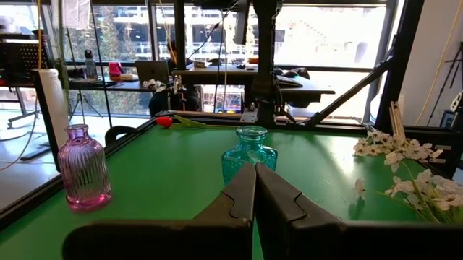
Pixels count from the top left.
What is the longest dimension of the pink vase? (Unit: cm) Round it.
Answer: 13 cm.
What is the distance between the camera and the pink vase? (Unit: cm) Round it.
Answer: 34 cm.
